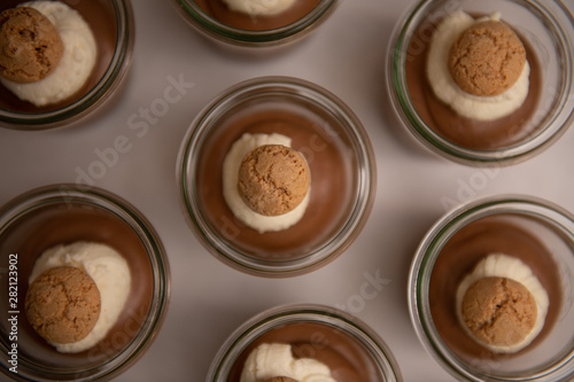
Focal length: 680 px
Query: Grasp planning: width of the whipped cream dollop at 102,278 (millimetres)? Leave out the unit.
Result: 43
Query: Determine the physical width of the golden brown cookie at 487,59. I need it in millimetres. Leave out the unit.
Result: 32
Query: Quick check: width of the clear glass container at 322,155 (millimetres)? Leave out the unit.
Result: 88
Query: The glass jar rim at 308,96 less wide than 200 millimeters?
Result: yes
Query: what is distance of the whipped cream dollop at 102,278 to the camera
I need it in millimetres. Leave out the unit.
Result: 297
